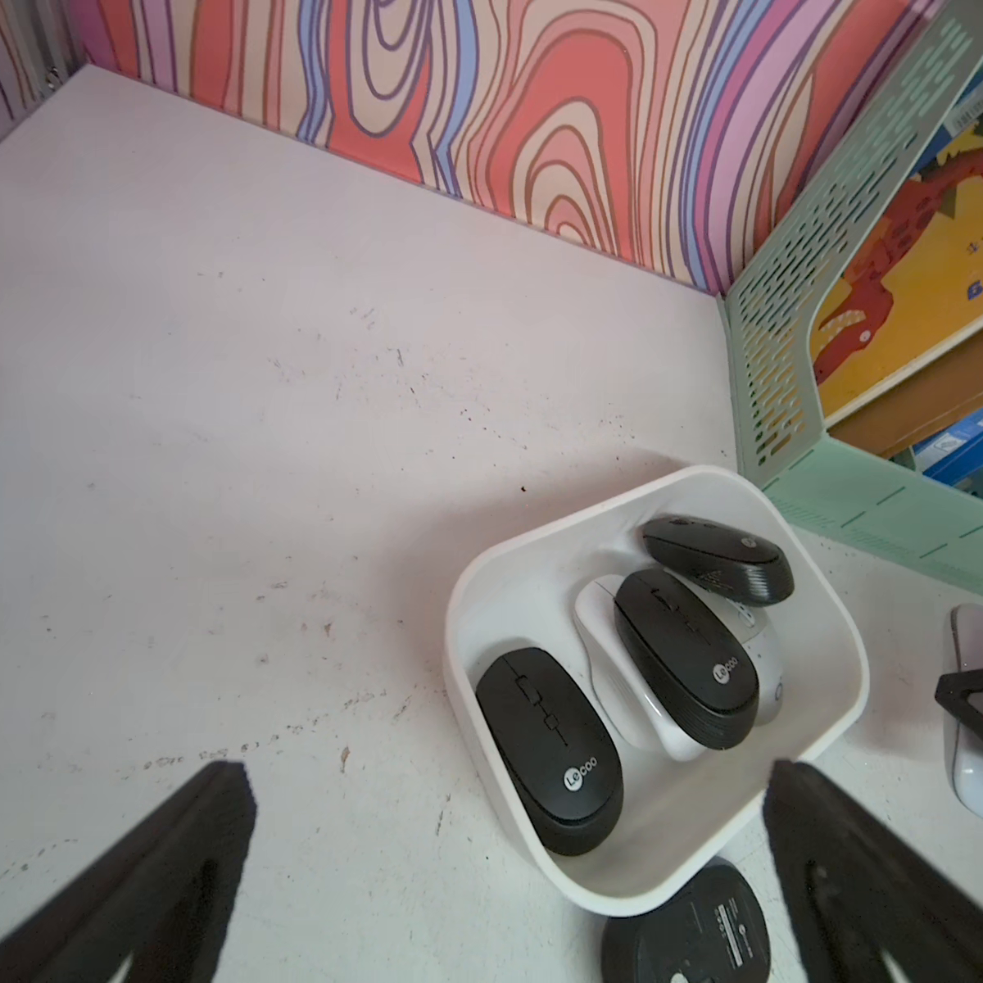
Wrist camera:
<question>How far must I translate sideways so my jaws align with the black mouse at x=554, y=742? Use a full sentence.</question>
<answer>For the fingers to line up with the black mouse at x=554, y=742, the hand should shift 2.5 cm to the right.</answer>
